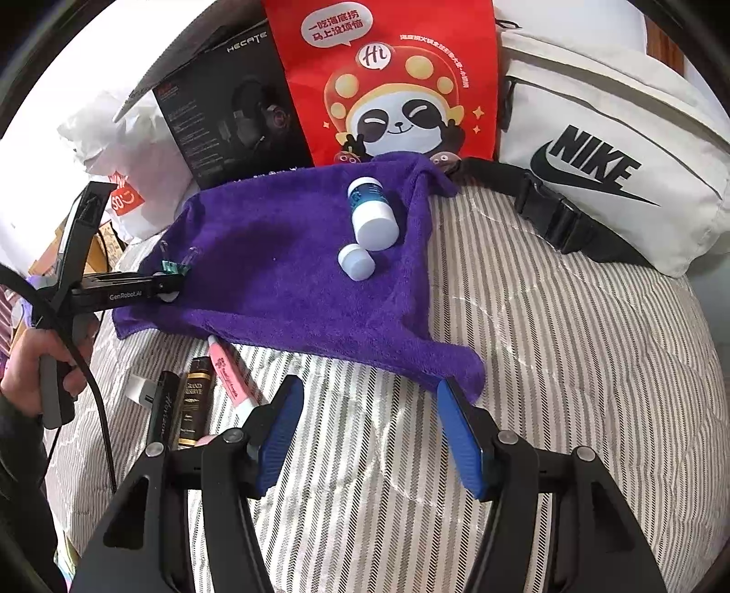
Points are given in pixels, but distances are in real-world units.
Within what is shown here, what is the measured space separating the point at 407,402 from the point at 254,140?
0.364 m

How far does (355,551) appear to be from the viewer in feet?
0.378

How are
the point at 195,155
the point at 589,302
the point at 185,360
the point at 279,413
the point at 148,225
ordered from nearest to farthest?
the point at 279,413 → the point at 589,302 → the point at 185,360 → the point at 195,155 → the point at 148,225

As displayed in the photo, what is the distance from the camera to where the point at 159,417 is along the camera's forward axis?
0.169 meters

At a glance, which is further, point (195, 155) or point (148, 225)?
point (148, 225)

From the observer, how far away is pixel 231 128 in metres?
0.287

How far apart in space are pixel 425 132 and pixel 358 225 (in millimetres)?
156

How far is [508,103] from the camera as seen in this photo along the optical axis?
21.6 centimetres

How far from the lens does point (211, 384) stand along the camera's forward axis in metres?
0.193

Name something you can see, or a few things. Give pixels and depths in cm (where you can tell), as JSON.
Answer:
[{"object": "white block", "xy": [139, 388], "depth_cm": 17.4}, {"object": "Nike pouch", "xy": [615, 155]}, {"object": "pink tube", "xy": [230, 376], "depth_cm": 18.4}]

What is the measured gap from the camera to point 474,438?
0.075m

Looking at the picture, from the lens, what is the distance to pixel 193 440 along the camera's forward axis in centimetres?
16.0

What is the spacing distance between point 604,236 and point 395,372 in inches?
8.78

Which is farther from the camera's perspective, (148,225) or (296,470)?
(148,225)

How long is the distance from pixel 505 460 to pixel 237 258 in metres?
0.293

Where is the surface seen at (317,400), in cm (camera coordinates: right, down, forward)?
(-3.5, 5.9, 17.6)

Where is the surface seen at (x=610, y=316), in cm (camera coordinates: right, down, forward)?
(19.4, 0.5, 16.7)

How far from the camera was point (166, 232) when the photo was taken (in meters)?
0.297
